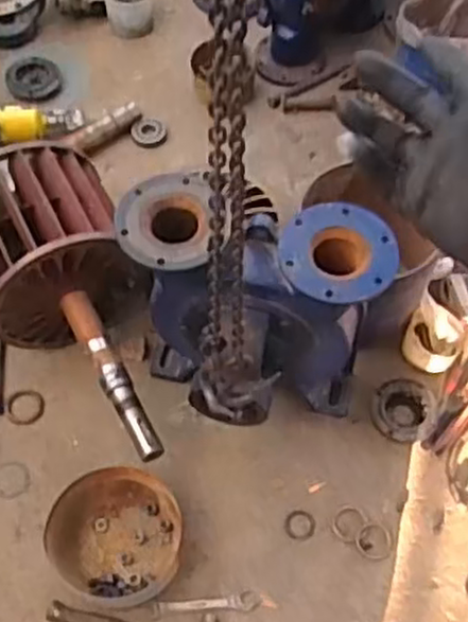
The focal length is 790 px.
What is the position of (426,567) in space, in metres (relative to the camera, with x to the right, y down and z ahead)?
(0.375, 0.501, 1.483)

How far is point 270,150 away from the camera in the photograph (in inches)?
77.94

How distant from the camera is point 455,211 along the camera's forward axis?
0.483 metres

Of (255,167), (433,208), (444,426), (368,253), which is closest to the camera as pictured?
(433,208)

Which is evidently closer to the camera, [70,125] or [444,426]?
[444,426]

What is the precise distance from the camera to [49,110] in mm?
2011

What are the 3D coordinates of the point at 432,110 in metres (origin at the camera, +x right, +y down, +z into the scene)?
(0.134, -0.134, 0.541)

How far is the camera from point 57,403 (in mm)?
1651

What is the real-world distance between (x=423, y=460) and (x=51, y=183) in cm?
93.3

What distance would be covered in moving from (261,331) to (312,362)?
0.564 ft

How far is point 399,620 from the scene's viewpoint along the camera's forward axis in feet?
4.723

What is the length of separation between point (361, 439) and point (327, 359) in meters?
0.238

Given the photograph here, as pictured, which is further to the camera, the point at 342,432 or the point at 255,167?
the point at 255,167

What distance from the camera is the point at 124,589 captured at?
145.0 cm

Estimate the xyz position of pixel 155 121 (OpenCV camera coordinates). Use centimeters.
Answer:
(-19.6, -47.5, 204.4)

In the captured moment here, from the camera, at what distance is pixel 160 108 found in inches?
84.28

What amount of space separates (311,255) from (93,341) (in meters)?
0.483

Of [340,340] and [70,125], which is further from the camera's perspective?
[70,125]

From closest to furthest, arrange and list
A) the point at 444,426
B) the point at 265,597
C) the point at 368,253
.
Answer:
the point at 368,253
the point at 265,597
the point at 444,426

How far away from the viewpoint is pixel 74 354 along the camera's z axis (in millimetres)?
1683

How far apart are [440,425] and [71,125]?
116.4cm

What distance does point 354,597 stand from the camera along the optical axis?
4.793 feet

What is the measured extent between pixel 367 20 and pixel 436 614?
1.536 m
